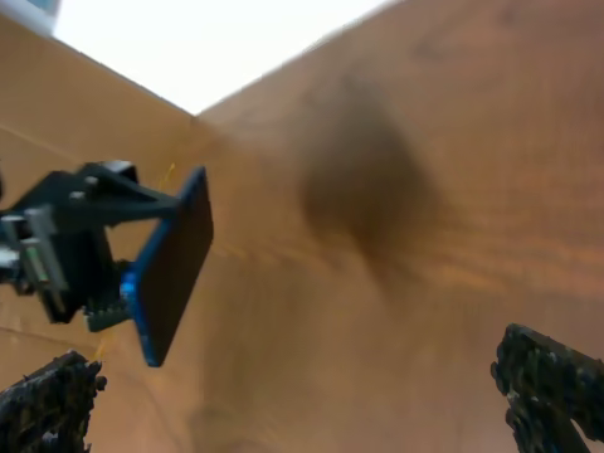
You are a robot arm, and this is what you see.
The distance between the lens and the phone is 11 inches.
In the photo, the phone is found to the left of the gripper.
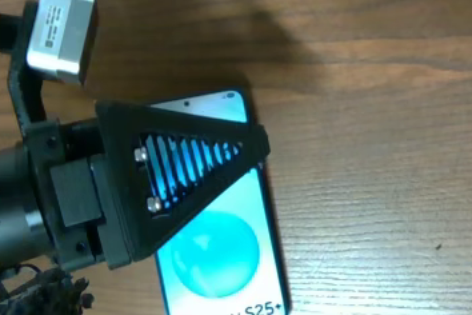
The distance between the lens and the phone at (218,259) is 11 inches.
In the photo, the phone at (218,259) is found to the left of the gripper.
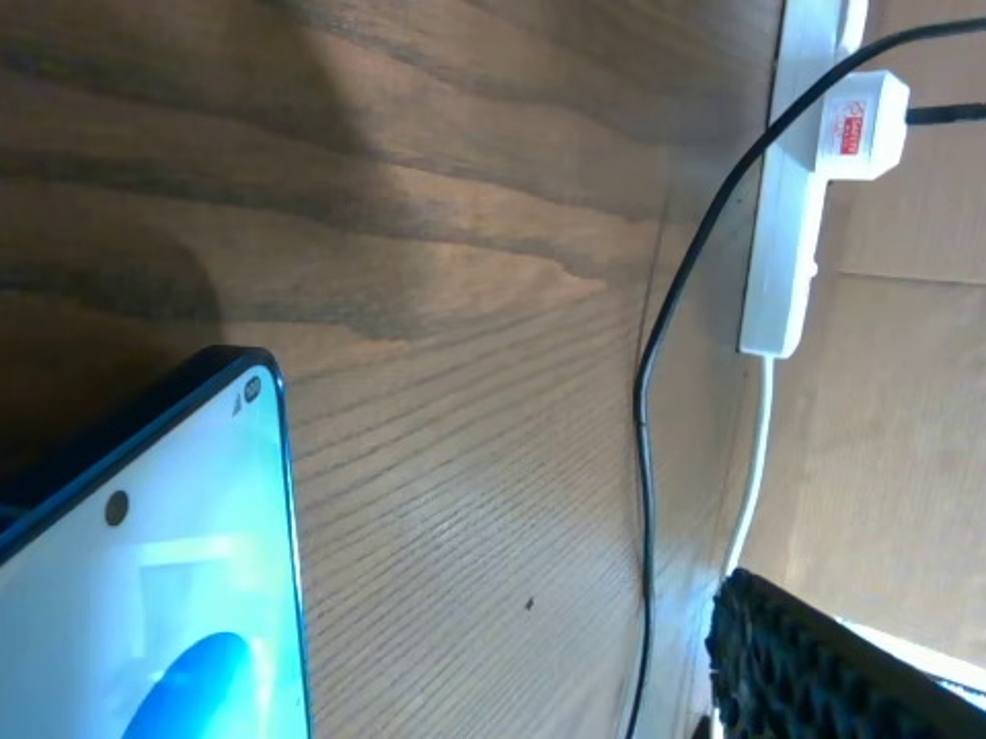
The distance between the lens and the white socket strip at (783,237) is 14 inches.
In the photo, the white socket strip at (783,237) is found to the right of the gripper.
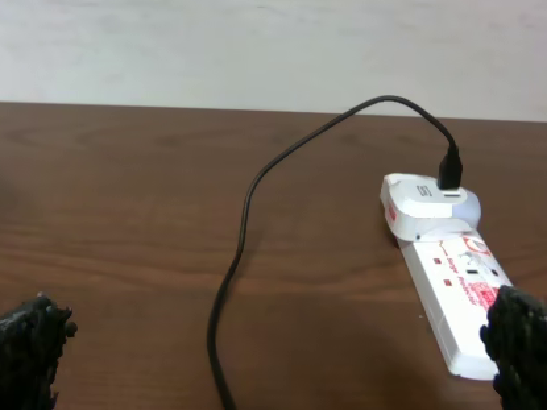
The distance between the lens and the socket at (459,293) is 12 inches.
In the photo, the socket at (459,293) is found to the right of the gripper.
